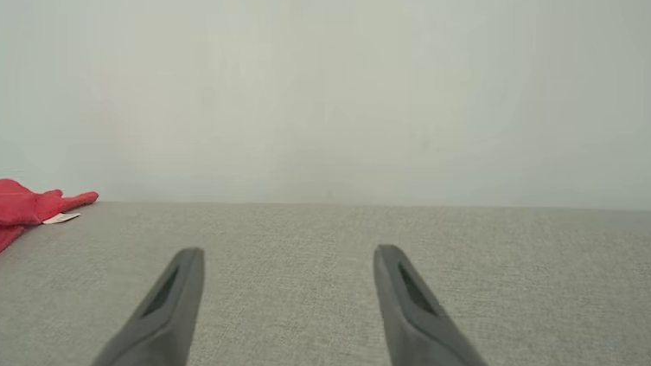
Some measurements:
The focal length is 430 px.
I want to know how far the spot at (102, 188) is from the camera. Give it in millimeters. 701 mm from the camera.
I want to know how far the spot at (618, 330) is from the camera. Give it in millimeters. 211 mm from the camera.
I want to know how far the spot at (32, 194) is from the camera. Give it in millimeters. 466 mm from the camera.
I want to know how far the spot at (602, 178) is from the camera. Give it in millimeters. 471 mm from the camera.
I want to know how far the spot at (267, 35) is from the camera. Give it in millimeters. 520 mm from the camera.
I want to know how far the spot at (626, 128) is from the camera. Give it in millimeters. 449 mm from the camera.
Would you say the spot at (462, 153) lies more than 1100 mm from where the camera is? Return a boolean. False
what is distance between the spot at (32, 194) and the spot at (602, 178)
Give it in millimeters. Roughly 634 mm in a straight line.
